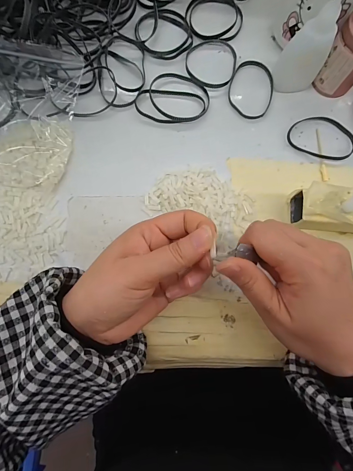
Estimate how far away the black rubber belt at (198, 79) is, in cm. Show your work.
Edge pixels: (185, 64), (236, 64)
Actual size ~ 5.6 cm
Apparent size = 236 - 185 = 51 px
Focal length ~ 260 px
Distance = focal length * actual size / apparent size = 260 * 5.6 / 51 = 28.5 cm
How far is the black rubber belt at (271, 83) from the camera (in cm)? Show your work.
Edge pixels: (251, 60), (251, 120)
Actual size ~ 6.5 cm
Apparent size = 120 - 60 = 60 px
Distance = focal length * actual size / apparent size = 260 * 6.5 / 60 = 28.2 cm
